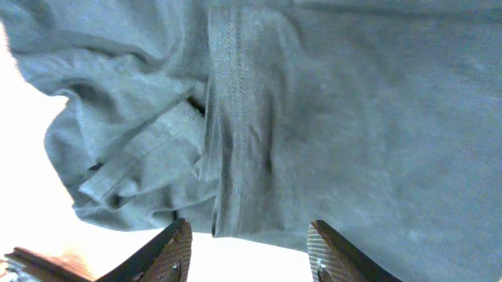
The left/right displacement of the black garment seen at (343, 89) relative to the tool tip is 65 millimetres to the right.
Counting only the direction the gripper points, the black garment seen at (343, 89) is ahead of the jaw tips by 102 millimetres.
